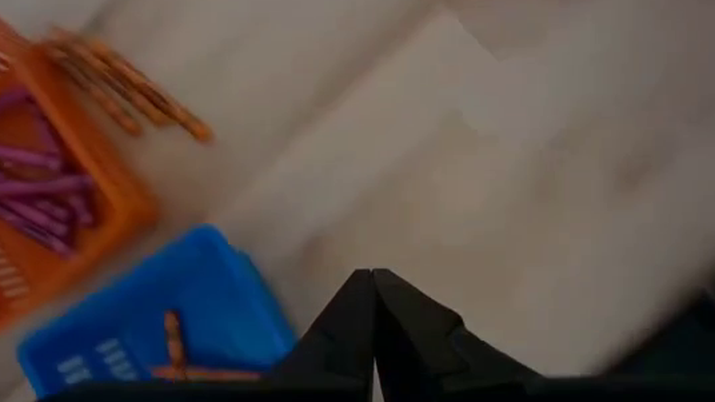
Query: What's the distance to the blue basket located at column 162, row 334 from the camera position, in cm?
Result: 23.9cm
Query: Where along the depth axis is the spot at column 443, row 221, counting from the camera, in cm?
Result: 23.8cm
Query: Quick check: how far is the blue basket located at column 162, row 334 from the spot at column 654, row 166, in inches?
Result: 11.2in
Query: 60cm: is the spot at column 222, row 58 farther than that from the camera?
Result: no
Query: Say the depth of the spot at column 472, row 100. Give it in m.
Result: 0.239m
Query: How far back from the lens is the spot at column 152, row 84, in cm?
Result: 24.4cm
